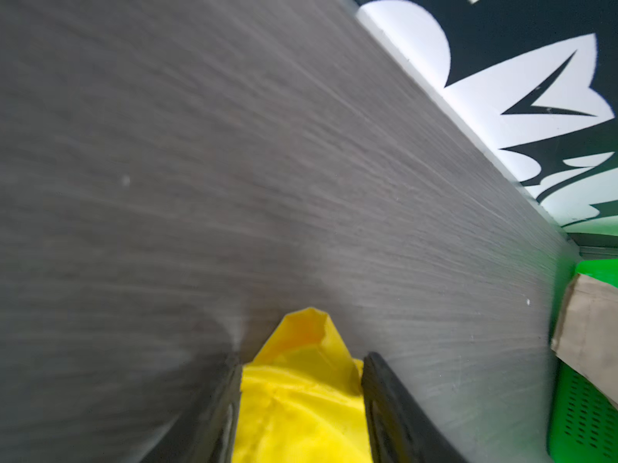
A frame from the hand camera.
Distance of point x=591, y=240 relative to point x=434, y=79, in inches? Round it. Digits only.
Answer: 22
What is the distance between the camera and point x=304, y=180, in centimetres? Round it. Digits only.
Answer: 12
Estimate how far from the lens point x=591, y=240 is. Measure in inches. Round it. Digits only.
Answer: 21
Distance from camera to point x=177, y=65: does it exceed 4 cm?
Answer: Yes
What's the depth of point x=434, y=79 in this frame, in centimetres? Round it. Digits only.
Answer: 21
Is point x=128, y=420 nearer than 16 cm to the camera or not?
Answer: Yes
